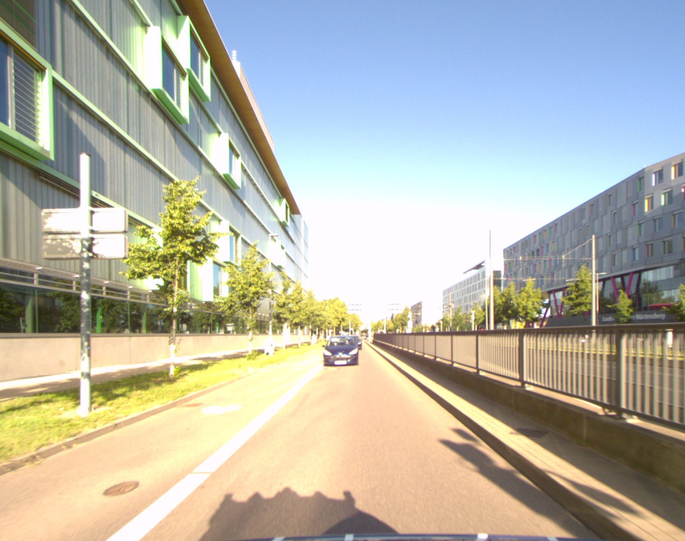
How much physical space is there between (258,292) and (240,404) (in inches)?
504

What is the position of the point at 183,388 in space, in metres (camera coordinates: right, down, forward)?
(-4.77, 3.57, 11.42)

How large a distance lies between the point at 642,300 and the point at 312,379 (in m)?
72.7

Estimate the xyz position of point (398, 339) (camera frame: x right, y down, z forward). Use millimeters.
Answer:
(3786, 4727, 26152)

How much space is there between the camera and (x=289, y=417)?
775 cm

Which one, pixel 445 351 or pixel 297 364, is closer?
pixel 445 351

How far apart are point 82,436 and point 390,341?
91.7 feet

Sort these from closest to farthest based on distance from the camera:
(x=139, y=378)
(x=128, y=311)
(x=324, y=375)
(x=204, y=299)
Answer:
(x=139, y=378) < (x=324, y=375) < (x=128, y=311) < (x=204, y=299)

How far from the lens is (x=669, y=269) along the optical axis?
60.0 metres

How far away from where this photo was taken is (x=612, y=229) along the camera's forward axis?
238ft

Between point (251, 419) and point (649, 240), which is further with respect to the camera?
point (649, 240)

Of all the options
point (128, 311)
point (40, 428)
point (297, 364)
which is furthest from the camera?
point (128, 311)

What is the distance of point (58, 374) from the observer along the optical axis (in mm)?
14371

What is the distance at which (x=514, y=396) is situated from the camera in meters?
6.24

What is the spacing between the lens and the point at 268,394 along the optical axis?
35.9ft

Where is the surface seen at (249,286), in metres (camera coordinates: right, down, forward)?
(-5.38, 1.06, 22.93)

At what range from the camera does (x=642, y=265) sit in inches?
2524

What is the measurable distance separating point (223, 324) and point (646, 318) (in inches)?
2546

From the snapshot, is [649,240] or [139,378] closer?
[139,378]

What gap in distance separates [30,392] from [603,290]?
69.7 metres

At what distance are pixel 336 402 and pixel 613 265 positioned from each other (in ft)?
261

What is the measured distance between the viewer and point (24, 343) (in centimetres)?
1311

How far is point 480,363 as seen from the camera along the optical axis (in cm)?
859
